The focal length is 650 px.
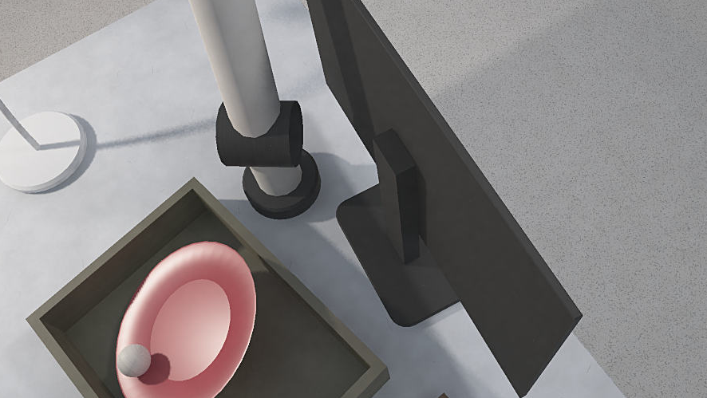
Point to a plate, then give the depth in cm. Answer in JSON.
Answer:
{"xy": [190, 323], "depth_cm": 87.9}

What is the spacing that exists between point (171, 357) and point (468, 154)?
527 millimetres

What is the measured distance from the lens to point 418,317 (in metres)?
0.904

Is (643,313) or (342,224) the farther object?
(643,313)

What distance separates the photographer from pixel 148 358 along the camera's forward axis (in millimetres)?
860

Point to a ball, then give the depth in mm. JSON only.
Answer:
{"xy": [133, 360], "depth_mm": 846}

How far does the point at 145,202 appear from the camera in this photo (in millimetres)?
1045

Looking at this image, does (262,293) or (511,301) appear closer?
(511,301)

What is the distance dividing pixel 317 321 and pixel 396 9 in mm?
1339

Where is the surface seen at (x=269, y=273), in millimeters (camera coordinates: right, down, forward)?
(-124, 111, 964)

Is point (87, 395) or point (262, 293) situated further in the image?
point (262, 293)

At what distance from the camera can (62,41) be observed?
209.8cm

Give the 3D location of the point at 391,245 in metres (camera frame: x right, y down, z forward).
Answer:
(0.056, 0.068, 0.956)

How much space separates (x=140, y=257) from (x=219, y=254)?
6.26 inches

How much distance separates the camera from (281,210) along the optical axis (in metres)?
0.976

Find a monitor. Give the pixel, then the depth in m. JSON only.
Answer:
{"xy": [434, 207], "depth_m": 0.723}

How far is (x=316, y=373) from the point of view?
0.891 metres

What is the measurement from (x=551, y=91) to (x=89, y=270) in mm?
1350

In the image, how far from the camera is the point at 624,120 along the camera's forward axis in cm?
175.2

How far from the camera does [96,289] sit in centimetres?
94.6
